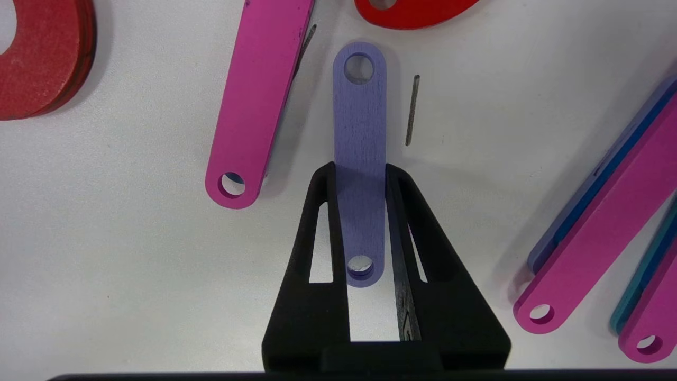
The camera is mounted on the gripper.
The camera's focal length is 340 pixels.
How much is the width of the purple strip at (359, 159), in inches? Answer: 0.7 inches
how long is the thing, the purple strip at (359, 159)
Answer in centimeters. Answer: 8.8 centimeters
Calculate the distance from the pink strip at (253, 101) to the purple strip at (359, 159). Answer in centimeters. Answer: 4.1 centimeters
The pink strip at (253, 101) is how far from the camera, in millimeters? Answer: 114 millimeters
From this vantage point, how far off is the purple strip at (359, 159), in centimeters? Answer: 11.7 centimeters
